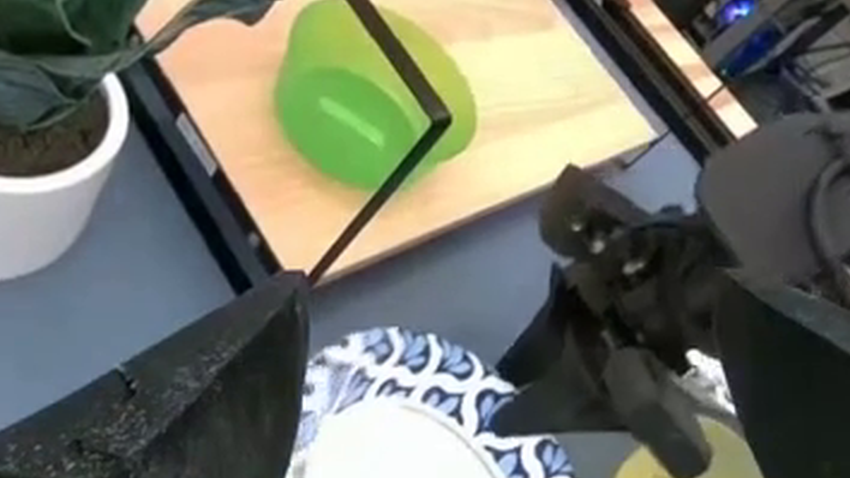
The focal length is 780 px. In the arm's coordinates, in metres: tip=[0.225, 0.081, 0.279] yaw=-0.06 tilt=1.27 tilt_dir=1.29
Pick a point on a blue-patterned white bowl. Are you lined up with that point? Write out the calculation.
Blue-patterned white bowl: pixel (392, 363)
Where the gripper would land if lowered straight down: below the picture
Error right in the picture ≈ 0.116 m
Error up in the picture ≈ 0.171 m
Picture right, in the arm's axes = (cos(yaw), sin(yaw)) = (cos(-0.06), sin(-0.06)) = (0.998, -0.060)
Picture up, in the arm's axes = (-sin(yaw), cos(yaw)) = (0.060, 0.998)
Move = error right × picture right + error up × picture up = 0.116 × (0.998, -0.060) + 0.171 × (0.060, 0.998) = (0.126, 0.164) m
Goal = tip + move = (0.225, 0.081) + (0.126, 0.164) = (0.351, 0.245) m
Length of the move = √(0.126² + 0.164²) = 0.207 m
Lined up (within 0.02 m)? 0.207 ≥ 0.02, so no
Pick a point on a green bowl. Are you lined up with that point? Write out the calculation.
Green bowl: pixel (354, 123)
Where the gripper would land if lowered straight down: below the picture
Error right in the picture ≈ 0.044 m
Error up in the picture ≈ 0.252 m
Picture right, in the arm's axes = (cos(yaw), sin(yaw)) = (cos(-0.06), sin(-0.06)) = (0.998, -0.060)
Picture up, in the arm's axes = (-sin(yaw), cos(yaw)) = (0.060, 0.998)
Move = error right × picture right + error up × picture up = 0.044 × (0.998, -0.060) + 0.252 × (0.060, 0.998) = (0.059, 0.249) m
Goal = tip + move = (0.225, 0.081) + (0.059, 0.249) = (0.284, 0.330) m
Length of the move = √(0.059² + 0.249²) = 0.256 m
Lined up (within 0.02 m)? 0.256 ≥ 0.02, so no
